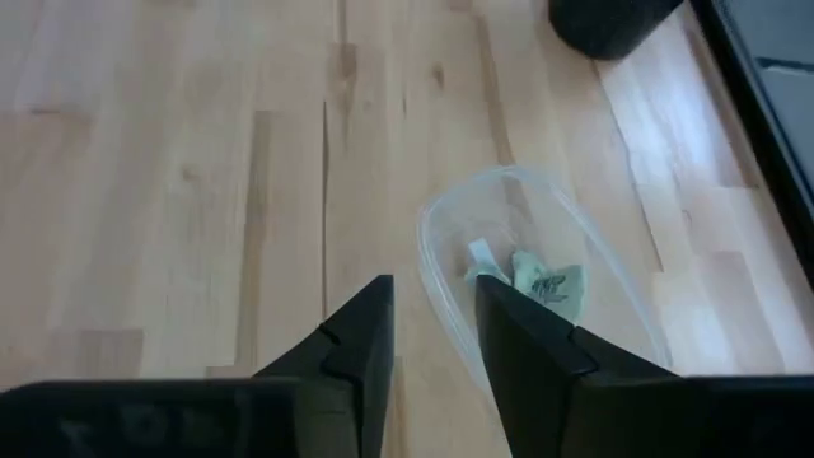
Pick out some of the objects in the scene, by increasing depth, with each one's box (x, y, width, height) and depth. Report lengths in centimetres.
1. green wrapped candy: [513, 251, 72, 72]; 23.8 cm
2. clear plastic container: [418, 167, 254, 226]; 27.7 cm
3. black cup: [549, 0, 133, 60]; 32.5 cm

